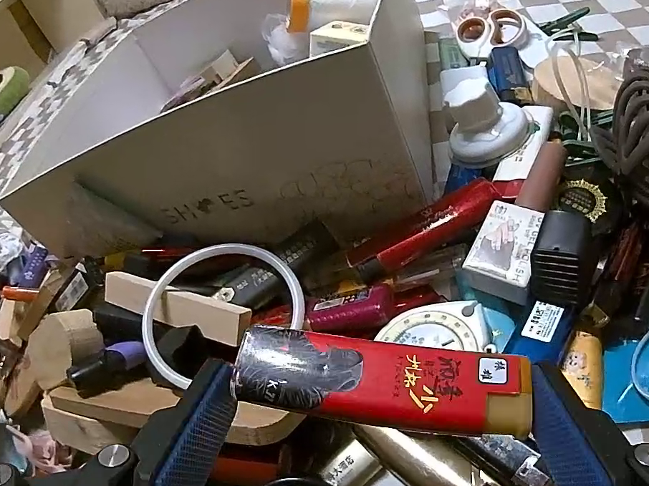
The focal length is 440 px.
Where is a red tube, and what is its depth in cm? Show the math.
Location: (385, 379)
Endpoints: (379, 425), (389, 343)
Size in pixels = √((389 − 379)² + (425 − 343)²) = 83 px
Actual size ≈ 2.1 cm
Depth = focal length × actual size ÷ size in pixels = 440 × 2.1 ÷ 83 = 11.1 cm
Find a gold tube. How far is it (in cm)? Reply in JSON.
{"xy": [435, 468], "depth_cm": 15.9}
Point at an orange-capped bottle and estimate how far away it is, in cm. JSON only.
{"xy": [328, 7], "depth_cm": 34.1}
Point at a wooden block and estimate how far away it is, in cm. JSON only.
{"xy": [178, 305], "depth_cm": 20.7}
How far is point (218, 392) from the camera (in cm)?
9.9
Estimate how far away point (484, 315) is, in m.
0.181
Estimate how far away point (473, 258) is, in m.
0.192
